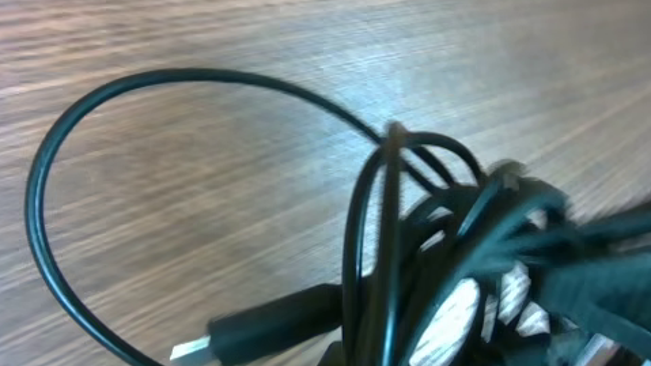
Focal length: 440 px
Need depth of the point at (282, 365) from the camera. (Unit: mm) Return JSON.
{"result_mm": 209}

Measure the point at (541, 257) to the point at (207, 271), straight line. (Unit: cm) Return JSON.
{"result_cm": 13.3}

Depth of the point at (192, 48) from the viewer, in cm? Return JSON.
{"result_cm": 18.8}

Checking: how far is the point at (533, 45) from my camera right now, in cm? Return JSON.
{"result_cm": 31.0}

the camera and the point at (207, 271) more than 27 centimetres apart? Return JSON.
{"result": false}

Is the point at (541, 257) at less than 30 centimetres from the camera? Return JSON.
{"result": true}

